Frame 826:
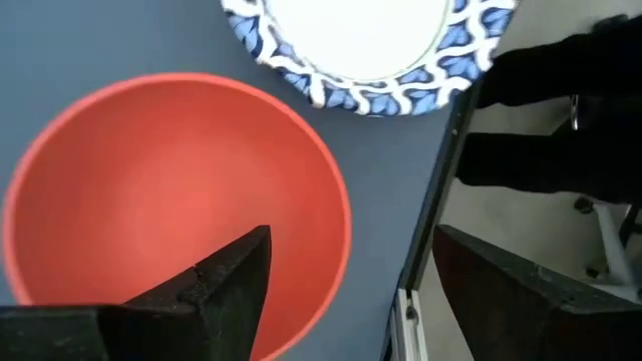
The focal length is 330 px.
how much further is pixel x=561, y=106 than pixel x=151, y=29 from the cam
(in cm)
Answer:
Around 107.1 centimeters
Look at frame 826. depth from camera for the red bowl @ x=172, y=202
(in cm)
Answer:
Around 22.2 centimeters
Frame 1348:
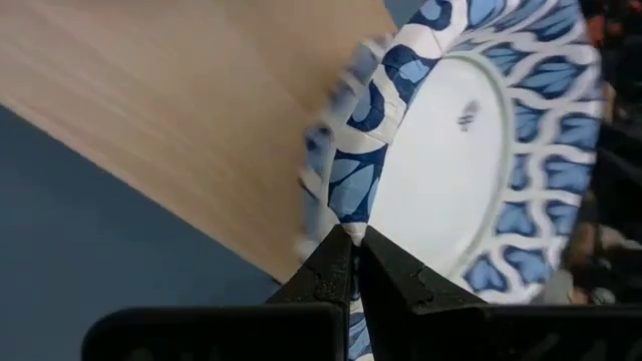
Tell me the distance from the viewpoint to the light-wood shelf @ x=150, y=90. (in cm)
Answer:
Around 14.9 centimeters
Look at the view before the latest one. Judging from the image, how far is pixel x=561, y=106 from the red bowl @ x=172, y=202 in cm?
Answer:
Around 152.0 centimeters
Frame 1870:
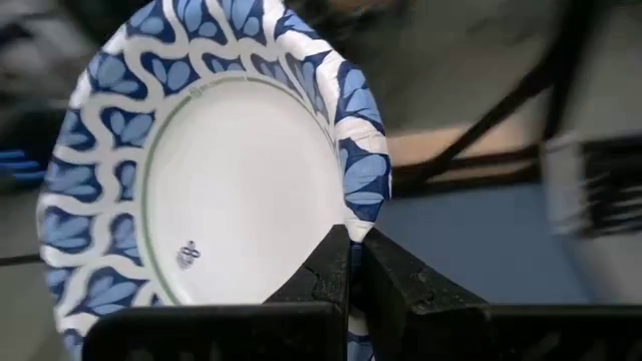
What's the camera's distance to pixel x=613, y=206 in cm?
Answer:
Around 54.9 centimeters
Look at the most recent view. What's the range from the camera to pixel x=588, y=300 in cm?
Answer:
Around 44.5 centimeters
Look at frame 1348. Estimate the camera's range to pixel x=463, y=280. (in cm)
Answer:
Around 18.1 centimeters
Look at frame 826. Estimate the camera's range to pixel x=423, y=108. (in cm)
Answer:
Around 20.9 centimeters
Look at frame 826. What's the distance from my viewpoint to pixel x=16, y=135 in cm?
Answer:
Around 19.8 centimeters
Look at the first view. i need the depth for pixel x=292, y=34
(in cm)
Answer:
Around 22.3 centimeters
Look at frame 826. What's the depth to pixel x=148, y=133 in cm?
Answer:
Around 18.9 centimeters
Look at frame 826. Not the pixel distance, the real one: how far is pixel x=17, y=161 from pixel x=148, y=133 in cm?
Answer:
Around 9.1 centimeters
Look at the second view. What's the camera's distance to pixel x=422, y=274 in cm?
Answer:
Around 7.0 centimeters
